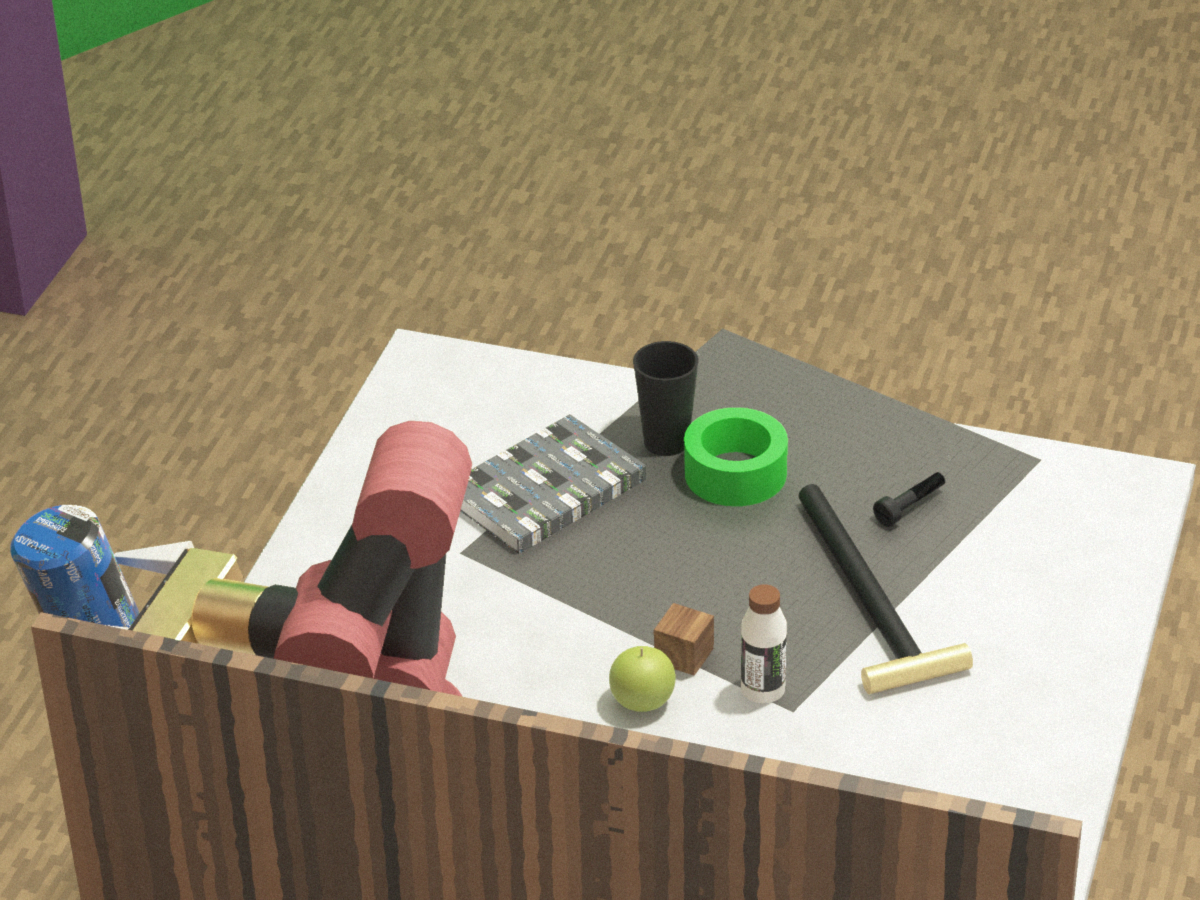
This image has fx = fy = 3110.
The range from the camera to the hammer at pixel x=880, y=609 is 316 cm.
From the viewpoint of this photo, the book at pixel x=548, y=483 is 333 cm away.
A string stretched from the book at pixel x=548, y=483 to the hammer at pixel x=880, y=609 would measure 40 cm.
The cube at pixel x=685, y=637 sits 310 cm from the camera.
The estimated distance from pixel x=721, y=467 to the cube at pixel x=685, y=637 is 27 cm.
Straight-line distance, pixel x=123, y=607 to pixel x=901, y=626: 78 cm.
The scene depth at pixel x=721, y=467 is 330 cm.
